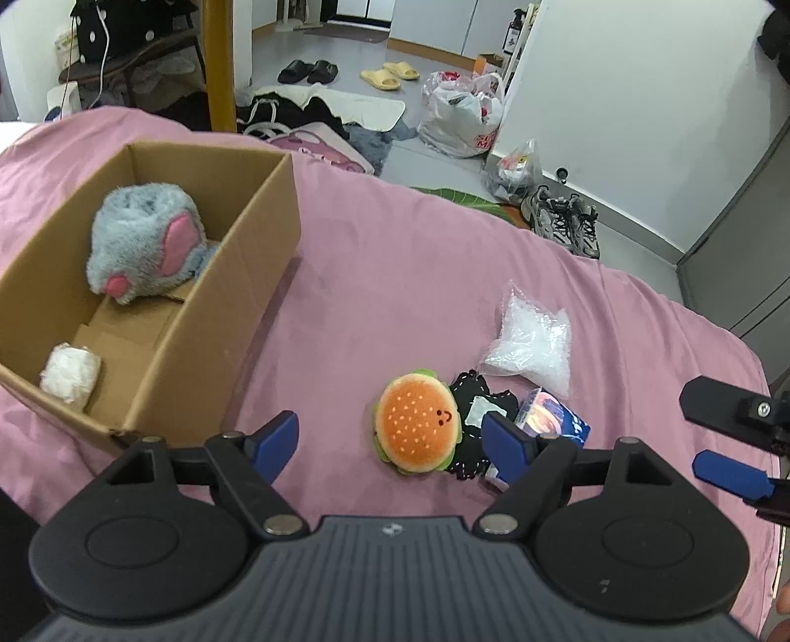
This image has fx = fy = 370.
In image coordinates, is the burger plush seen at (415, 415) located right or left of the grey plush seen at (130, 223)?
right
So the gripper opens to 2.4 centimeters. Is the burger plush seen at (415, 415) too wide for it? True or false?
True.
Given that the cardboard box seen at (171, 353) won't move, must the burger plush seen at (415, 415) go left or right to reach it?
left
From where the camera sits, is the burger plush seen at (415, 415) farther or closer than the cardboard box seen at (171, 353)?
farther
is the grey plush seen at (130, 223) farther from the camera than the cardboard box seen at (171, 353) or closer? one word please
farther
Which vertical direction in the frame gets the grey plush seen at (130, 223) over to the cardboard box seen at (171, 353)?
down
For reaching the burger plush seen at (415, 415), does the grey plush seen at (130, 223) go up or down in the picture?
down
